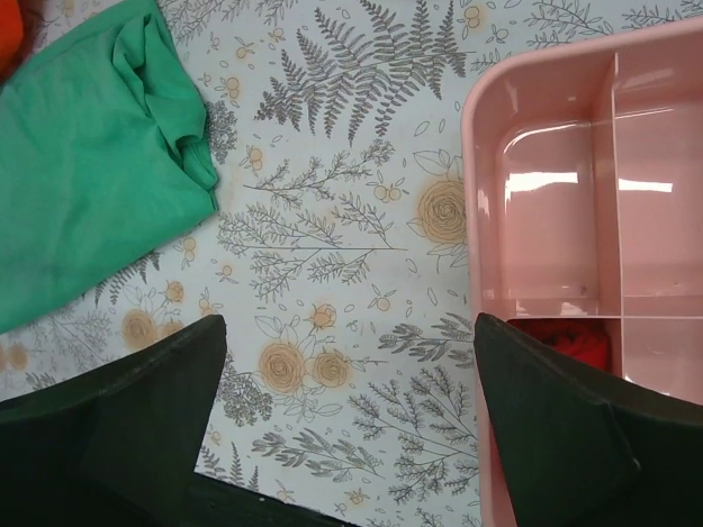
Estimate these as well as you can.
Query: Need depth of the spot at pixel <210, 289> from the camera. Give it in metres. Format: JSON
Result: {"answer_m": 0.361}
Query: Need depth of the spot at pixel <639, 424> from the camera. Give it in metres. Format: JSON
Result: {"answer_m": 0.062}
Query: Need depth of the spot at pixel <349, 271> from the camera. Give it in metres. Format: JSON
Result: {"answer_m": 0.316}
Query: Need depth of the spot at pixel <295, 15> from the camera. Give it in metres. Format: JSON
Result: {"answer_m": 0.321}
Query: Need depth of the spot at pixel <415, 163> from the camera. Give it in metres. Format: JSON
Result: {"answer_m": 0.294}
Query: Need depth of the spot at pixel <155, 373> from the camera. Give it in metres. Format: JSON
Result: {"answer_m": 0.096}
